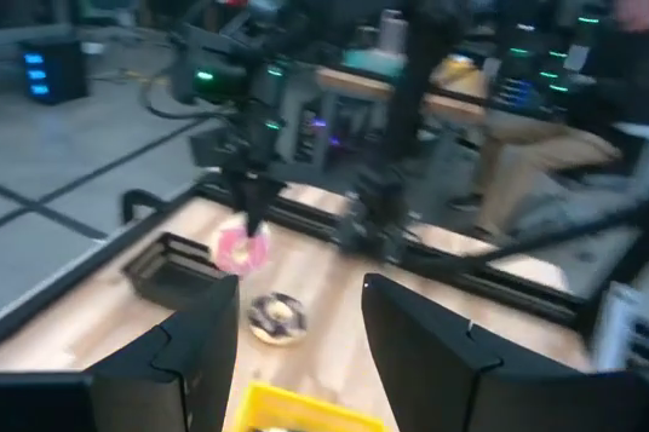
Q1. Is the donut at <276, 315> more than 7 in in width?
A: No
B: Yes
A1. A: No

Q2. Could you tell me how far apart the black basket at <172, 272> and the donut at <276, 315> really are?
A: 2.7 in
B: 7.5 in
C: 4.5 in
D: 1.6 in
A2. B: 7.5 in

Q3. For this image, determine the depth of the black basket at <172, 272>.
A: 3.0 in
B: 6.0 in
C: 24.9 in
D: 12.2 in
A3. C: 24.9 in

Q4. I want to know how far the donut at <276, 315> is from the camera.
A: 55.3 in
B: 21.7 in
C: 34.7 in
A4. B: 21.7 in

